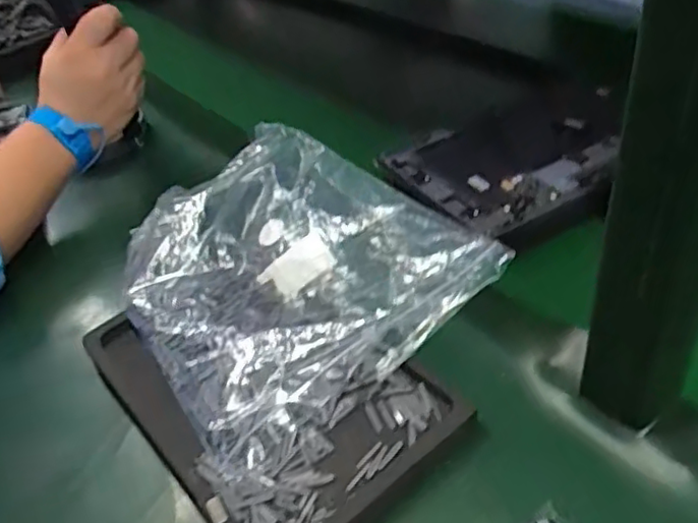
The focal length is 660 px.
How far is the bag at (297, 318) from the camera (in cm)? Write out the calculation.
Edges: (207, 451), (463, 226)
Real size ≈ 25.7 cm
Size in pixels = √((463 - 207)² + (451 - 226)²) = 341 px
Distance = focal length · real size / size in pixels = 660 · 25.7 / 341 = 49.7 cm
